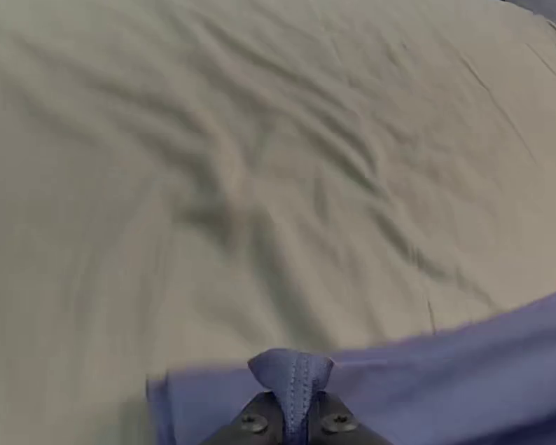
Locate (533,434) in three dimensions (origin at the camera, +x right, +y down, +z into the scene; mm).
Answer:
(125, 105, 151)

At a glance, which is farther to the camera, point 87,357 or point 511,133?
point 511,133

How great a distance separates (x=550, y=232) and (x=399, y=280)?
18.7 cm

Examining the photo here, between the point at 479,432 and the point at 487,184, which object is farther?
the point at 487,184

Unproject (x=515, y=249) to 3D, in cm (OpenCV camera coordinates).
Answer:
(19.4, 2.2, 28.6)

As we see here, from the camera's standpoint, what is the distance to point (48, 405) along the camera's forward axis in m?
0.161

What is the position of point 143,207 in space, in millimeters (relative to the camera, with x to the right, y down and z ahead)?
(-85, -9, 244)

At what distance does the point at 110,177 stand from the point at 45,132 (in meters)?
0.079

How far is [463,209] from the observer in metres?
0.302

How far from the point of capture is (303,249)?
0.246 m

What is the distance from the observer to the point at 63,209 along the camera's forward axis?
0.232 metres

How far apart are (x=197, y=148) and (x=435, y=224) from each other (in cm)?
18.6

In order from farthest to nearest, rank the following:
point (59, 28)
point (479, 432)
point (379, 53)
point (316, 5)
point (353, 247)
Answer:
point (316, 5) > point (379, 53) > point (59, 28) > point (353, 247) > point (479, 432)

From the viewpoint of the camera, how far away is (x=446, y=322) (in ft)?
0.760

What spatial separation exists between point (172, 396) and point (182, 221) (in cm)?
11.2

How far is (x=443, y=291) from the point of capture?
24.6 cm

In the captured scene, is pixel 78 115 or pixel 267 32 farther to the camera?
pixel 267 32

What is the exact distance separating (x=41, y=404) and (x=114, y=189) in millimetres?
142

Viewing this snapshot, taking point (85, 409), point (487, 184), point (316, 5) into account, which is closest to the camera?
point (85, 409)

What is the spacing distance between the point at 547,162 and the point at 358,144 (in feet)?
0.832

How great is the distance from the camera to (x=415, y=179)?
0.312 m

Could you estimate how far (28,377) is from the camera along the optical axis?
0.166 m

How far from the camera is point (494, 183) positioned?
13.13 inches
